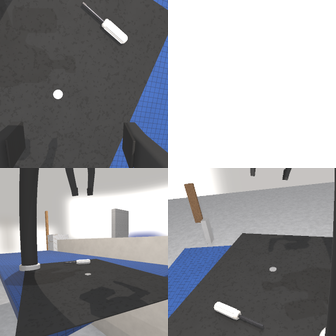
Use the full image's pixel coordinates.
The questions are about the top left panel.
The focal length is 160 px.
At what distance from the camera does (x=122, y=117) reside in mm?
431

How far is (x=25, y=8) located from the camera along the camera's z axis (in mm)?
357

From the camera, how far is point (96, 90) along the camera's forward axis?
16.09 inches

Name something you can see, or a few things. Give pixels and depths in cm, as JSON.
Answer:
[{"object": "screwdriver", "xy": [109, 26], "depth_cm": 38.2}, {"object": "coin", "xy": [57, 94], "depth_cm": 38.5}]

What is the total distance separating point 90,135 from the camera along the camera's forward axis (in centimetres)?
41.4

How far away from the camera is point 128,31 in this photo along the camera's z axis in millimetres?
417

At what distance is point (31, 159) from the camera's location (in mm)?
384

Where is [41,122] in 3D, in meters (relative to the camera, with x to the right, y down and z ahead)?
(-0.103, 0.093, 0.383)

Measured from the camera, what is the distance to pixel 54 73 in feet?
1.252

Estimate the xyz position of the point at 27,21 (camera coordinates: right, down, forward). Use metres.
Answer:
(-0.128, -0.140, 0.360)

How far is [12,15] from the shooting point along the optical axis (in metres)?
0.353
